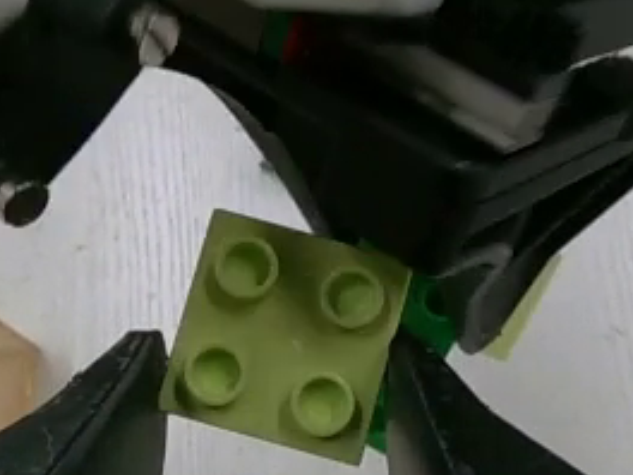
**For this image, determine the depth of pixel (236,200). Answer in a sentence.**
The estimated depth of pixel (236,200) from the camera is 387 millimetres.

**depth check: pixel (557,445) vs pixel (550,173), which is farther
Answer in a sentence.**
Of pixel (557,445) and pixel (550,173), the one sitting further away is pixel (557,445).

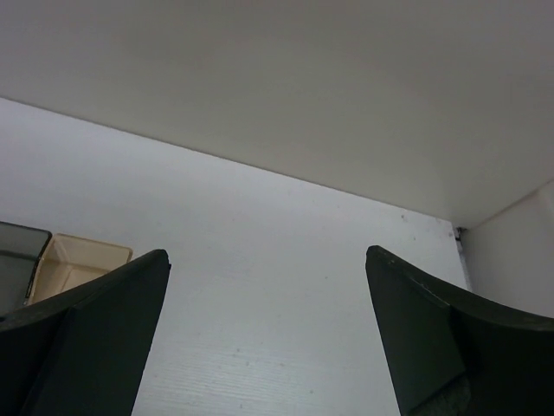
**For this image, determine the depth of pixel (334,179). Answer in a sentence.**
The estimated depth of pixel (334,179) from the camera is 575 millimetres.

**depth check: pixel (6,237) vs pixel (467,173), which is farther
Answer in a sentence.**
Of pixel (6,237) and pixel (467,173), the one sitting further away is pixel (467,173).

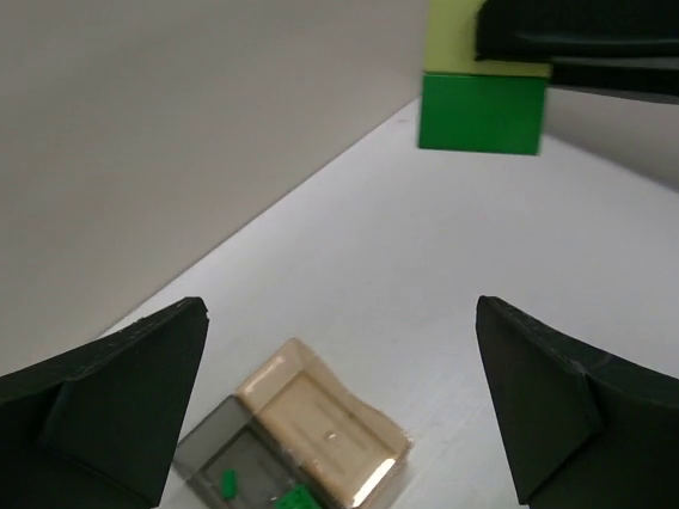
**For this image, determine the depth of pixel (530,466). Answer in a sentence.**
The estimated depth of pixel (530,466) from the camera is 104 millimetres.

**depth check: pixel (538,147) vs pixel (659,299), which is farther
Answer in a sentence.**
Of pixel (538,147) and pixel (659,299), the one sitting further away is pixel (659,299).

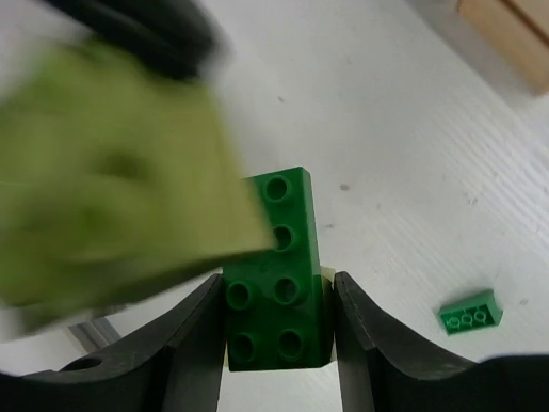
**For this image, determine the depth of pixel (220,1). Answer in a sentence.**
The estimated depth of pixel (220,1) from the camera is 285 millimetres.

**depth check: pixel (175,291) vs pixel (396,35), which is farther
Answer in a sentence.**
Of pixel (175,291) and pixel (396,35), the one sitting further away is pixel (175,291).

